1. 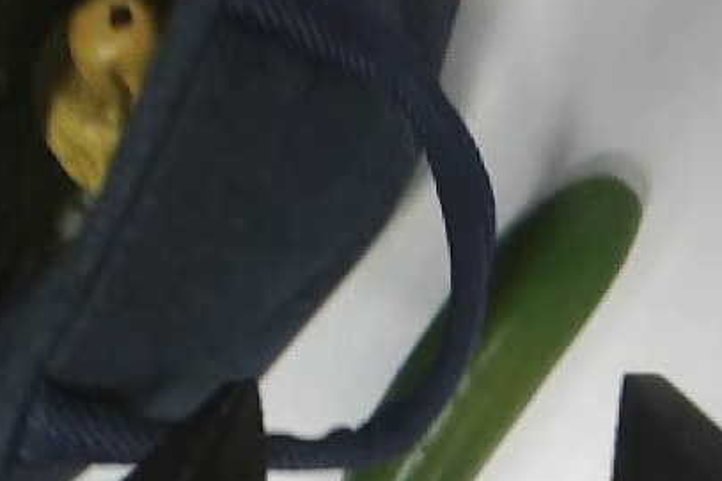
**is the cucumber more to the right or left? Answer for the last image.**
Right

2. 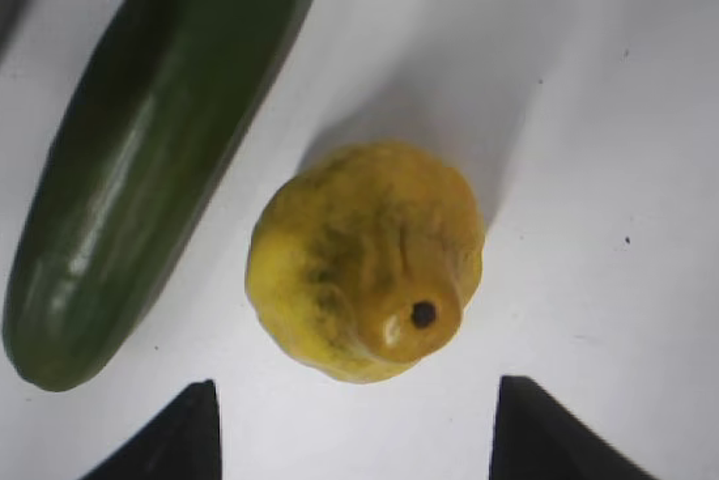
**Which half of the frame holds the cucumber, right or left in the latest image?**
Left

